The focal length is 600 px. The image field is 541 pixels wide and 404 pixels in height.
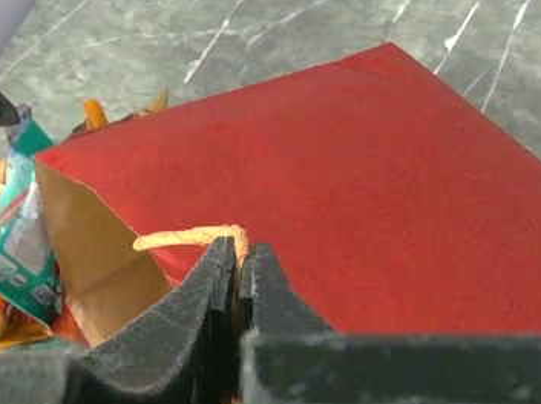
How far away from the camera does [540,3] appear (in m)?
0.483

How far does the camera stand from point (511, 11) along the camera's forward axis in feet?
1.611

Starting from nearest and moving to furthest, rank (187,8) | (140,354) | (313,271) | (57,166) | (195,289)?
(140,354), (195,289), (313,271), (57,166), (187,8)

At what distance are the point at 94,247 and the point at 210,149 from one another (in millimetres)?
87

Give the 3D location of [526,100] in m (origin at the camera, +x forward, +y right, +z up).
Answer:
(0.465, 0.199, 0.079)

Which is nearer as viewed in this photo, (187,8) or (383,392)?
(383,392)

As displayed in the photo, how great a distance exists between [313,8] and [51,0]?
0.354 metres

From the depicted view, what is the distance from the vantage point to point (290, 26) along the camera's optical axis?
0.574 m

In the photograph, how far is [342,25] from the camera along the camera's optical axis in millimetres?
551

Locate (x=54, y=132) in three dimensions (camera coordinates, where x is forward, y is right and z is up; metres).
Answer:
(0.656, -0.238, 0.077)

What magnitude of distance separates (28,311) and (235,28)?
0.328 meters

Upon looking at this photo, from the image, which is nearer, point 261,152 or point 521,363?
point 521,363

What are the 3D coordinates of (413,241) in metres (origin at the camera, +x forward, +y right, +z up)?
(0.256, 0.060, -0.016)

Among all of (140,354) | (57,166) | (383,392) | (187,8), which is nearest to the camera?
(383,392)

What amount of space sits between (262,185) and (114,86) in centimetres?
42.7

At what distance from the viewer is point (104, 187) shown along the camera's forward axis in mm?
257

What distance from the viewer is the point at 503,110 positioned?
47.0cm

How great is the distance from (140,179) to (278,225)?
0.064m

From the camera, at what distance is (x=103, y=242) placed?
1.019 ft

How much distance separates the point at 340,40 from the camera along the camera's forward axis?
54.7 centimetres

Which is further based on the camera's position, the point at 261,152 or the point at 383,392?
the point at 261,152

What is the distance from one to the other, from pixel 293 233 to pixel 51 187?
0.123 metres

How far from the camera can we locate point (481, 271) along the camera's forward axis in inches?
9.84
